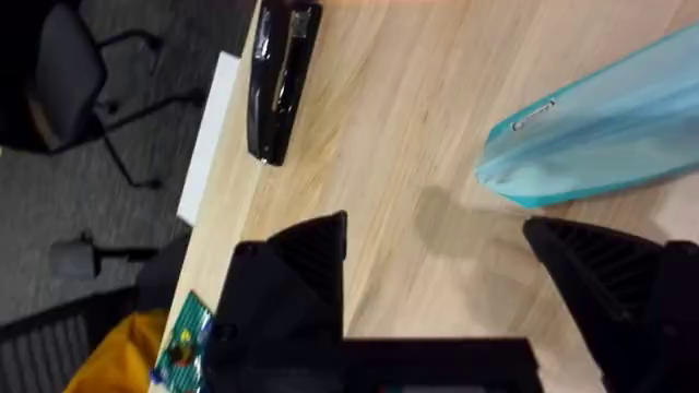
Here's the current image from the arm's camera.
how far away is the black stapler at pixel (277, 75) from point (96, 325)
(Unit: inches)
The segment joining point (96, 325) and the black stapler at pixel (277, 75) has a length of 51.9 inches.
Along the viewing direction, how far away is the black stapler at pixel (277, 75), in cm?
The estimated depth of the black stapler at pixel (277, 75) from the camera is 42.8 centimetres.
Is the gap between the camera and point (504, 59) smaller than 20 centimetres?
No
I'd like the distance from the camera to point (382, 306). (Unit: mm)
Relative to the camera, point (382, 306) sits at a depth of 411 millimetres.
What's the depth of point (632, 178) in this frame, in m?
The estimated depth of point (632, 178) from the camera is 0.269 metres.
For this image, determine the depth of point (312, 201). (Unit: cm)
Measured from the camera, point (312, 201) is 45.2 centimetres away.
